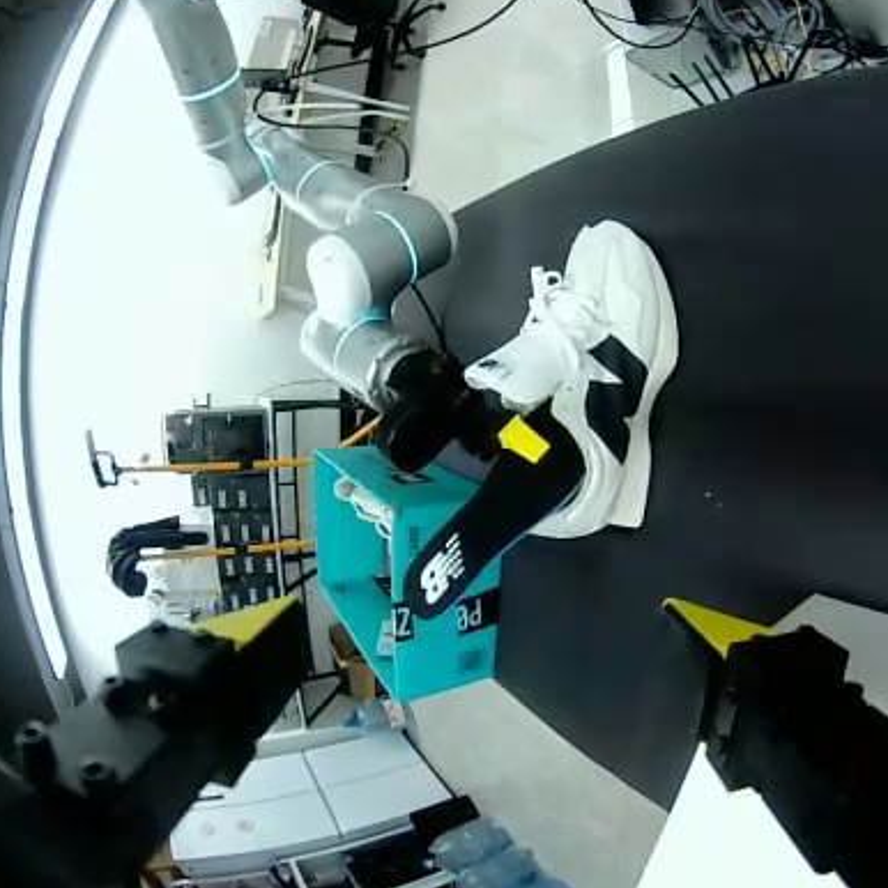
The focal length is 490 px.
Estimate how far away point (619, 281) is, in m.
0.396
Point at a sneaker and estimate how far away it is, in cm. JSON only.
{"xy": [594, 350], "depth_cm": 38.8}
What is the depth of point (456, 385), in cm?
45.5
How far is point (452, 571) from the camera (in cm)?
38.0
